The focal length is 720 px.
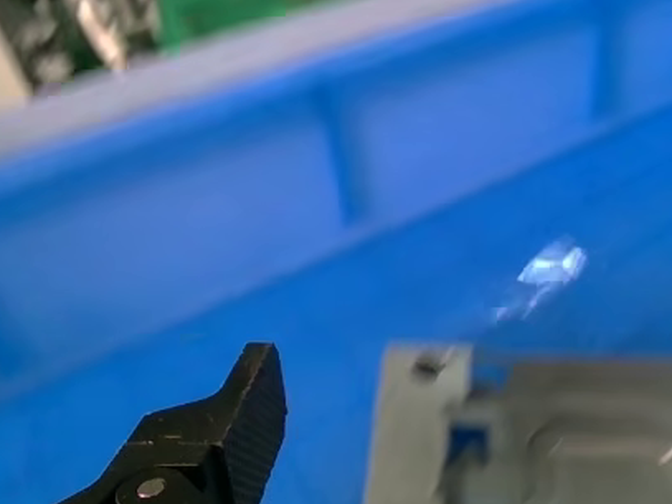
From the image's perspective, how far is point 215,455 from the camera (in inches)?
4.81

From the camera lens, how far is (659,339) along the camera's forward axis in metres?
0.254

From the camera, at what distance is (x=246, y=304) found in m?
0.299

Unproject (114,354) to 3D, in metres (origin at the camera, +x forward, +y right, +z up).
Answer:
(0.289, -0.083, -0.040)

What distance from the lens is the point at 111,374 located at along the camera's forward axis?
0.929ft

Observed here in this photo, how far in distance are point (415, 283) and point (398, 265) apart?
0.042 feet

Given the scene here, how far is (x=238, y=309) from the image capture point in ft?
0.975

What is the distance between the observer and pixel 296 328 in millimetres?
286

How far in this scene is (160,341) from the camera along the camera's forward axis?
0.291m

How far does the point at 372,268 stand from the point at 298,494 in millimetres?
105

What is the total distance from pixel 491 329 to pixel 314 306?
7.1cm

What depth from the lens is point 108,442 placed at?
0.260 metres

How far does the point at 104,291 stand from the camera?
0.278 metres

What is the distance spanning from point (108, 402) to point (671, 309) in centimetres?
21.4

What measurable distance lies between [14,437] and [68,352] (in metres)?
0.035

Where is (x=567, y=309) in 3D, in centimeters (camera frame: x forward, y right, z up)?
(27.1, 9.1, -2.2)

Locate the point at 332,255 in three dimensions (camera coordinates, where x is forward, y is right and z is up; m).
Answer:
(0.312, 0.000, -0.002)

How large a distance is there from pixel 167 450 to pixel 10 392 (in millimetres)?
185
